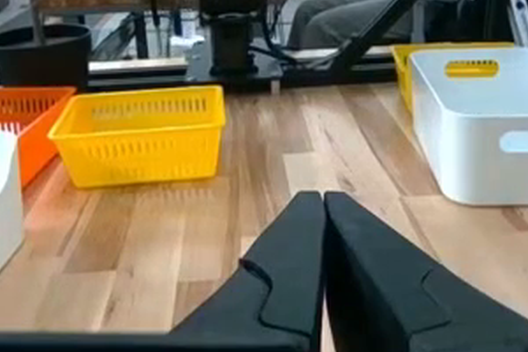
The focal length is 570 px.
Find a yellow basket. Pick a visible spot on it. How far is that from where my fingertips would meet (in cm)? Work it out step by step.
Where the fingertips would meet: at (331, 221), depth ≈ 11.0 cm
Yellow basket: at (131, 136), depth ≈ 51.7 cm
Forward = object depth − fingertip depth = 51.7 − 11.0 = 40.7 cm
Right of the fingertips ≈ -14.4 cm
Down from the fingertips ≈ -0.6 cm
Total distance = √(forward² + right² + down²) = √(40.7² + (-14.4)² + (-0.6)²) = 43.2 cm
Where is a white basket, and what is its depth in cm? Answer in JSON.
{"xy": [504, 166], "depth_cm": 44.9}
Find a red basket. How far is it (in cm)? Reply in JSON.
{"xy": [18, 110], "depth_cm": 64.0}
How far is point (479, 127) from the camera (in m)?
0.436
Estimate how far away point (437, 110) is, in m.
0.481
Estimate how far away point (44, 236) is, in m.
0.461
